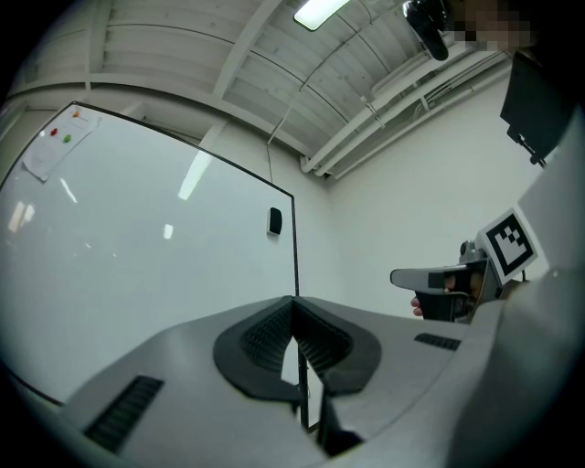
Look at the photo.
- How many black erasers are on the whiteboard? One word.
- One
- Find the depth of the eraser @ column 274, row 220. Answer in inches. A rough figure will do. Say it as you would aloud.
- twenty-two inches
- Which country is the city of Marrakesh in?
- Marrakesh is in Morocco.
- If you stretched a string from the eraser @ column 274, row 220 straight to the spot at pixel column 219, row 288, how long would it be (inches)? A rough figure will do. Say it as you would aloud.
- thirteen inches
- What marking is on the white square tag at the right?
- A black and white blocky pattern
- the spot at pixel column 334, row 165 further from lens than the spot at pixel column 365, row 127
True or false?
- true
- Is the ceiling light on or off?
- It's on
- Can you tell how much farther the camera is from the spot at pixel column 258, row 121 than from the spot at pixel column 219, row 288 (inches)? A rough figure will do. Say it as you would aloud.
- thirty-two inches
